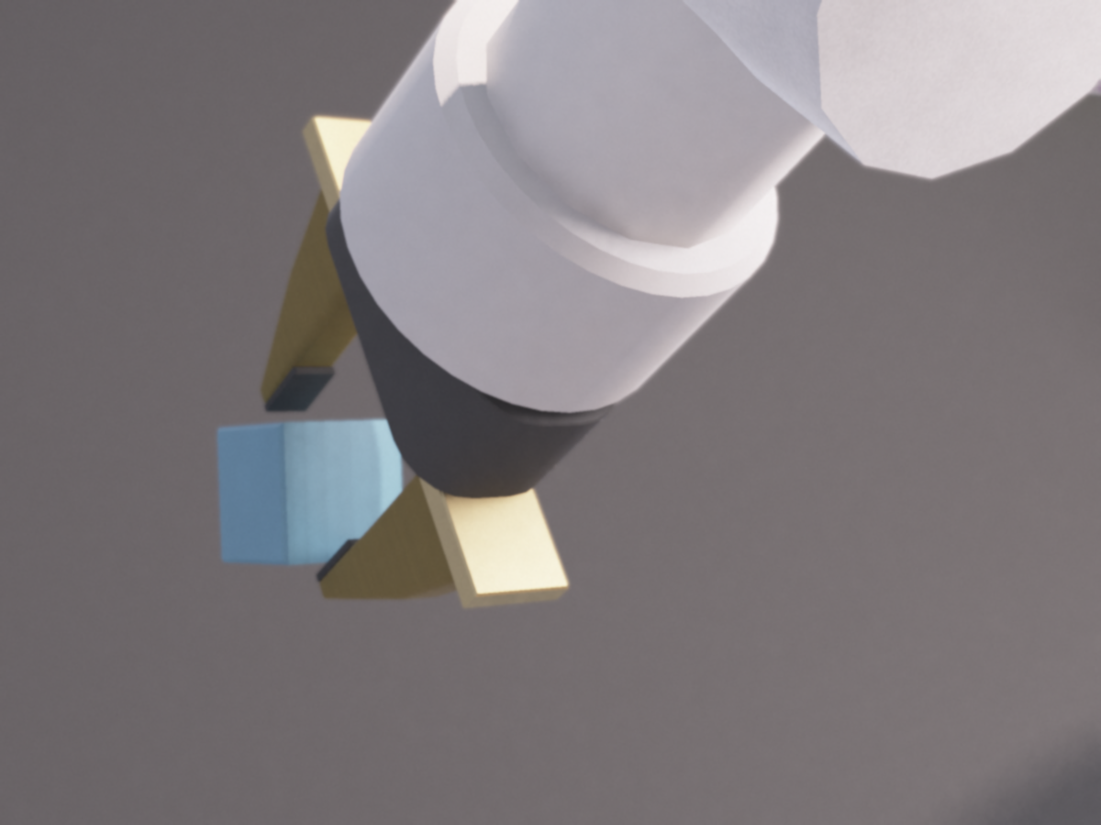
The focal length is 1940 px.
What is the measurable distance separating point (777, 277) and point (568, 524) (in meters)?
0.183

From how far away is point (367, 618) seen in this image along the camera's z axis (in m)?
0.692

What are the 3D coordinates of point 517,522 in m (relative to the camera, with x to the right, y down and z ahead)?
(-0.007, 0.022, 0.394)

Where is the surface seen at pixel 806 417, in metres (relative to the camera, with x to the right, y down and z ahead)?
(0.103, 0.002, 0.783)

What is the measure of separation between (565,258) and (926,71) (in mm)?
75

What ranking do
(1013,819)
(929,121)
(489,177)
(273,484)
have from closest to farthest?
(929,121) → (489,177) → (273,484) → (1013,819)

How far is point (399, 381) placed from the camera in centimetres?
38.6

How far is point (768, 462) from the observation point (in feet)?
2.500

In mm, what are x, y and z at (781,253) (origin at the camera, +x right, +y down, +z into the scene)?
(103, -71, 865)

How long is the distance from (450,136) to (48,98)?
2.124 feet

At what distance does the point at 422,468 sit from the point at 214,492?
14.46 inches

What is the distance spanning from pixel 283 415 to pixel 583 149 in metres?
0.458

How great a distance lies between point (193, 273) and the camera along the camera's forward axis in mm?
837

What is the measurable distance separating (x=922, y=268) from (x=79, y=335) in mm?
366

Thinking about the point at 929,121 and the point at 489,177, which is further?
the point at 489,177

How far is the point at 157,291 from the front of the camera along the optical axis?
2.713 feet

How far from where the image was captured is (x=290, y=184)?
2.918 feet

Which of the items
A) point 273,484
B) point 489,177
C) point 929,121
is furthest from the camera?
point 273,484

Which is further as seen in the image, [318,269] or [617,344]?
[318,269]

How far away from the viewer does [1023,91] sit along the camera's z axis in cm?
30.3

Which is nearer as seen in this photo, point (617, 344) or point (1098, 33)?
point (1098, 33)

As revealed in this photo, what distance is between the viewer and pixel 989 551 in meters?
0.730

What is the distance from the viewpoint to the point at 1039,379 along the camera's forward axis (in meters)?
0.807
